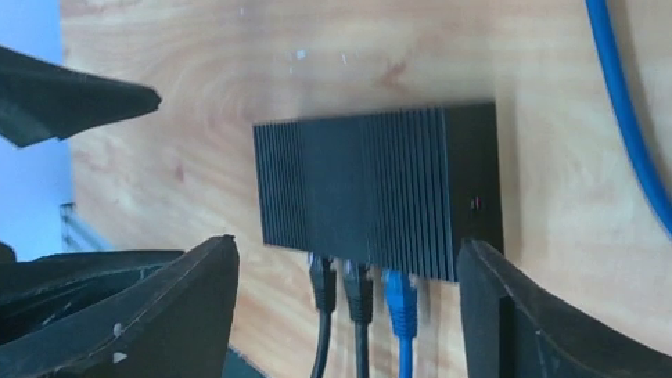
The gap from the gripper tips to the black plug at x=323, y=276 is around 15.4 centimetres.
